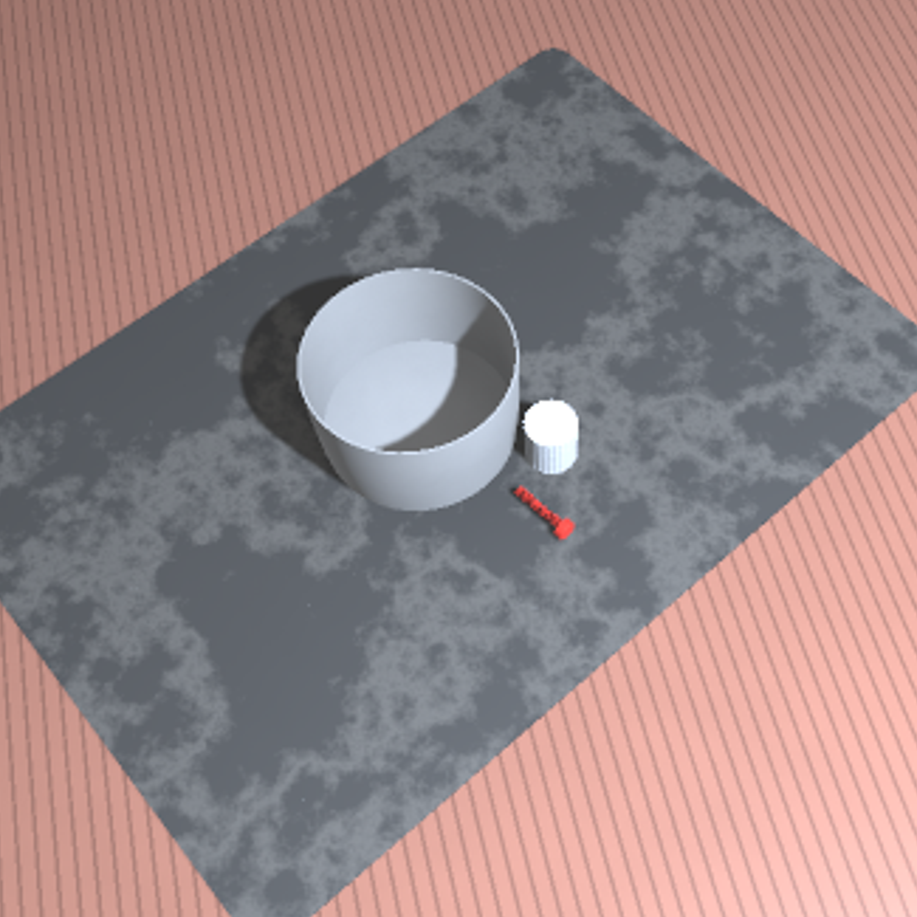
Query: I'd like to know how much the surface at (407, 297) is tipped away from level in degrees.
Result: 89
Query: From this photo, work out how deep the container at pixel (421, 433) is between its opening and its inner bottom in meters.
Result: 0.064
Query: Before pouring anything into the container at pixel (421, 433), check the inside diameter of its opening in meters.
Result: 0.114
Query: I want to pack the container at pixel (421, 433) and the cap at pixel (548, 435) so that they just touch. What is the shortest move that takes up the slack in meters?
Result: 0.005
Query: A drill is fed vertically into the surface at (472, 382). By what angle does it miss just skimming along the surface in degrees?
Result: 90
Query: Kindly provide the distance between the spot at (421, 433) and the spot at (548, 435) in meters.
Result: 0.078
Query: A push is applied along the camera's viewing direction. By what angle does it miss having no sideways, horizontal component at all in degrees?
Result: 29
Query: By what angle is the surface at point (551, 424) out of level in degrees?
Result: 0
